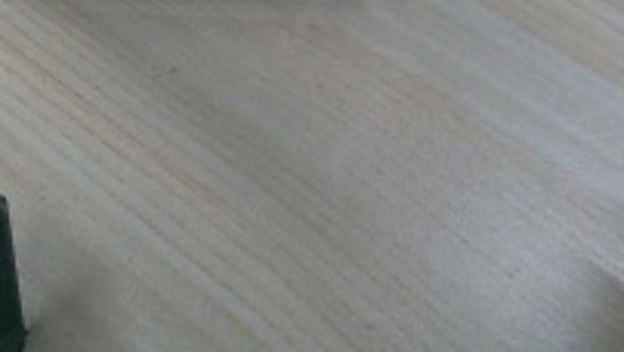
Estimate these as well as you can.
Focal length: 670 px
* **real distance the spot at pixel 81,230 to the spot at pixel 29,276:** 1 cm
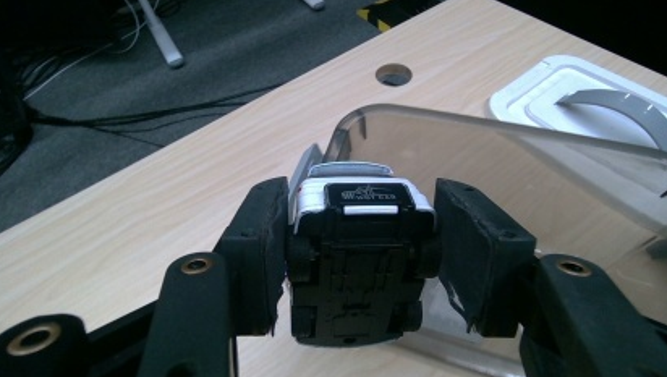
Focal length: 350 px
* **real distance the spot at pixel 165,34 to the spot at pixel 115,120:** 52 cm
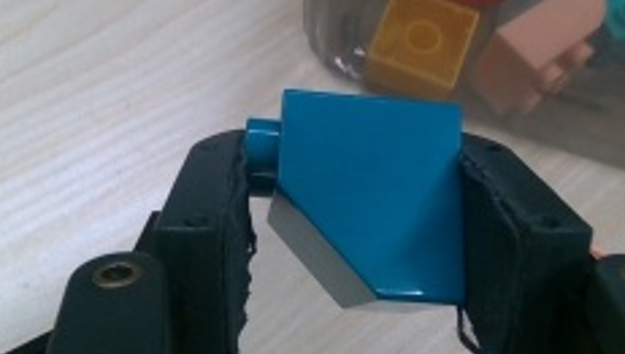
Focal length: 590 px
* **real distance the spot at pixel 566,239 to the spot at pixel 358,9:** 13 cm
